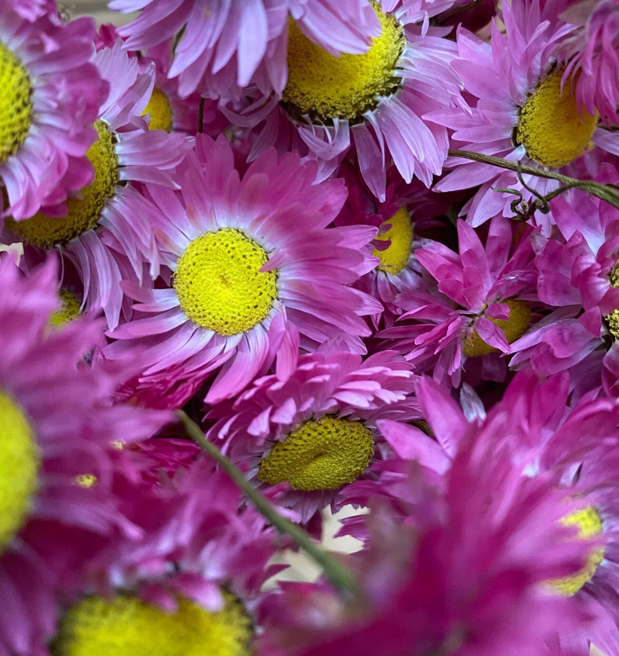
(1) length the yellow disc floret at <77, 207> please
A rough figure will do. Use a full sentence.
Solution: The real-world length of the yellow disc floret at <77, 207> comes to approximately 1 inch.
(2) Before I do anything, I need to know how wide the daisy in focus at <246, 272> is. A rough figure will do. Use a full sentence.
Solution: Side to side, the width of the daisy in focus at <246, 272> is about 2 inches.
(3) Is it the yellow disc floret at <77, 207> or the green stem at <272, 515> that's closer to the camera? Use a full sentence.
Solution: In the comparison between the yellow disc floret at <77, 207> and the green stem at <272, 515>, the closer to the camera is the green stem.
(4) What's the camera's distance to the daisy in focus at <246, 272>? A rough figure will do. Use a full sentence.
Solution: In camera coordinates, the daisy in focus at <246, 272> has a depth of 6 inches.
